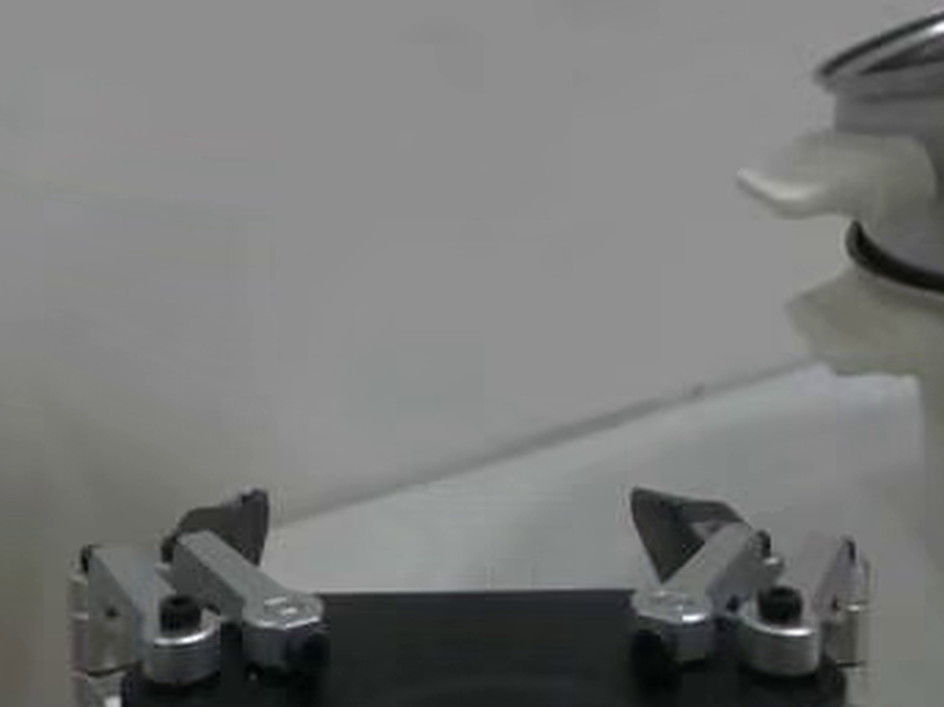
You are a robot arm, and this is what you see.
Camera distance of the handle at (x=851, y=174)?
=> Roughly 291 mm.
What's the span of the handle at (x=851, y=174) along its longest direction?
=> Roughly 65 mm.
